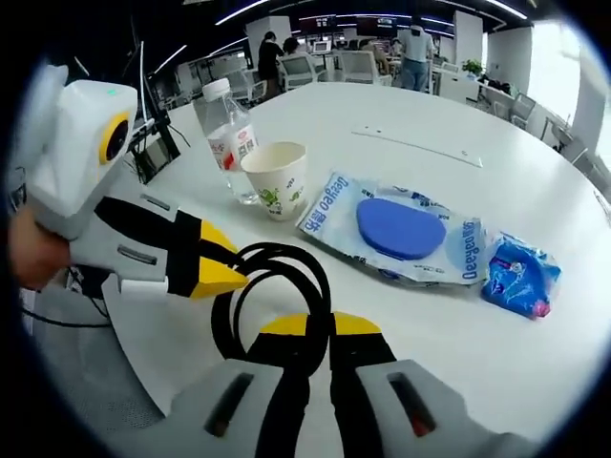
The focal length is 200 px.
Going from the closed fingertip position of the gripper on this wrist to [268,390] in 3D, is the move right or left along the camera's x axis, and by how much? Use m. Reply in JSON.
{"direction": "left", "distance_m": 0.026}

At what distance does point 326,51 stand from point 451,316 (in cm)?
371.3

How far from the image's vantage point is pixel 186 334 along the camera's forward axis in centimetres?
16.1

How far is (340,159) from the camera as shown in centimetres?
33.2

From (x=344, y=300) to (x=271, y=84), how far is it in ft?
11.15

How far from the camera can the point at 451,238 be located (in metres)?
0.20

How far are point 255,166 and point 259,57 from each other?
349.1cm

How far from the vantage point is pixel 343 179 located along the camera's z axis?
0.26 metres

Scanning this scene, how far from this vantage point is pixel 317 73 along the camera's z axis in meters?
2.26

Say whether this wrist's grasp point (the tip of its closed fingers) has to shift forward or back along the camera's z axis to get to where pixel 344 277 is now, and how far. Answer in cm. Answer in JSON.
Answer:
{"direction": "forward", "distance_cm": 6.6}

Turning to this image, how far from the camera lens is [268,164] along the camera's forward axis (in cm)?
23.0

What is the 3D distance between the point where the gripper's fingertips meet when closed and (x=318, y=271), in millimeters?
25

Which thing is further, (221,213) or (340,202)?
(221,213)

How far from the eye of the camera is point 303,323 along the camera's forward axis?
0.09 m

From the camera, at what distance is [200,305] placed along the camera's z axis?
0.603 feet

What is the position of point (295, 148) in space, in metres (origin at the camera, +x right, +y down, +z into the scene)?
(-0.024, -0.085, 0.221)

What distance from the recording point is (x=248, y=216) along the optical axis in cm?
26.7

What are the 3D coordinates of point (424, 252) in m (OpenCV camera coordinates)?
(0.112, 0.031, 0.186)

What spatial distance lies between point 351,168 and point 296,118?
11.62 inches

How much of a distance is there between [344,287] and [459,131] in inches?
20.34

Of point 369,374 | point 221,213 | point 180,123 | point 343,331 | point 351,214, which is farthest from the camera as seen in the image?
point 180,123

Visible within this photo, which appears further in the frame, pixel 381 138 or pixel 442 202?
pixel 381 138

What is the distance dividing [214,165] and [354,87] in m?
0.71

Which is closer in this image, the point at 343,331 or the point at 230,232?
the point at 343,331

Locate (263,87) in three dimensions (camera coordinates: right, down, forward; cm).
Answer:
(-81.7, -210.9, 256.0)

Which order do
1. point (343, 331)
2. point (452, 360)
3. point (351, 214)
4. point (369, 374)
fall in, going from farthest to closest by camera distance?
point (351, 214), point (452, 360), point (343, 331), point (369, 374)

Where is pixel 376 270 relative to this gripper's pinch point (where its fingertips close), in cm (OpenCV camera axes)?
(4.9, -0.7, 6.3)
